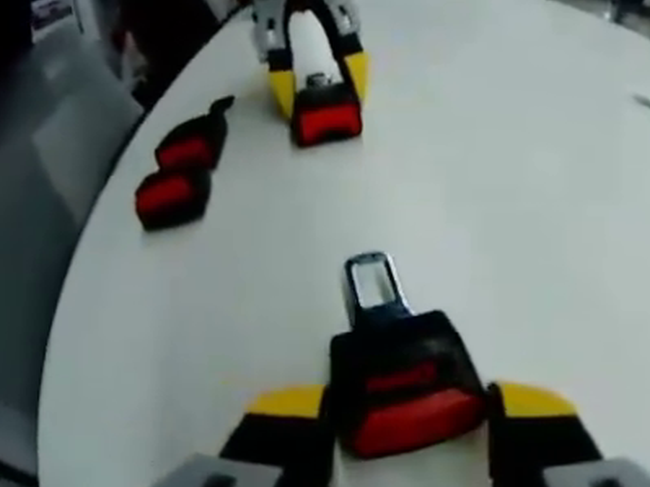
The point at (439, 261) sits 6.5in from the camera.
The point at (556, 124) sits 9.3in from the camera.
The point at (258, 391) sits 5.4in from the camera.
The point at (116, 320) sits 7.0in from the camera.
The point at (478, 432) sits 4.2in from the camera.
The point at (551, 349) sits 4.7in from the camera.
